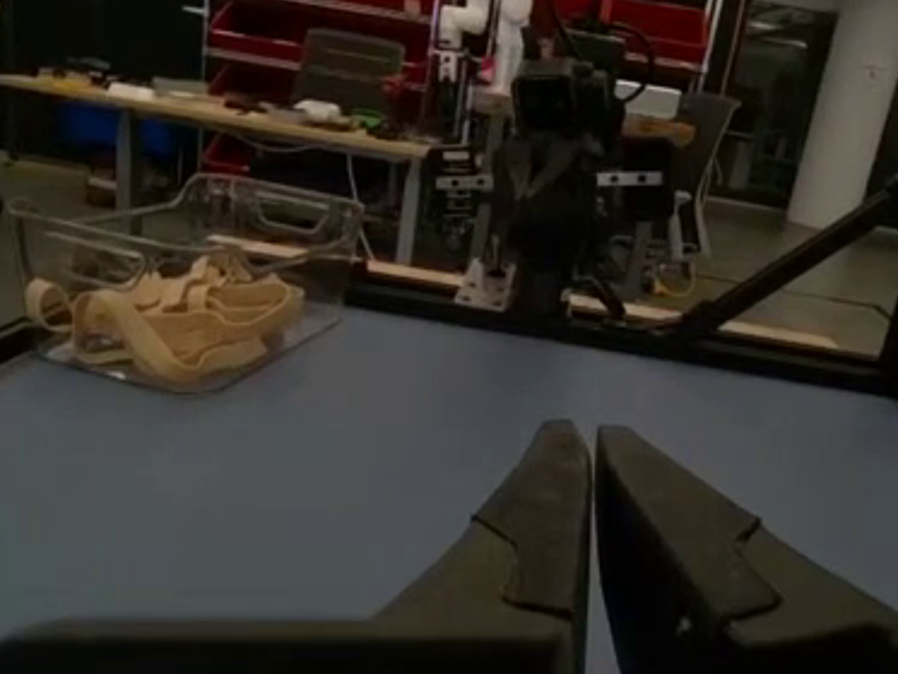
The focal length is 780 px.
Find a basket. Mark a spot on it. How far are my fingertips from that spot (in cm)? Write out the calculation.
Where the fingertips would meet: at (598, 465), depth ≈ 11.0 cm
Basket: at (186, 287), depth ≈ 61.1 cm
Ahead = object depth - fingertip depth = 61.1 - 11.0 = 50.1 cm
Right of the fingertips ≈ -27.7 cm
Down from the fingertips ≈ -5.2 cm
Distance = sqrt(ahead^2 + right^2 + down^2) = sqrt(50.1^2 + (-27.7)^2 + (-5.2)^2) = 57.5 cm
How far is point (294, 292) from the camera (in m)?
0.65
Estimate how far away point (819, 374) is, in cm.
77.9
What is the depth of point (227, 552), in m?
0.38
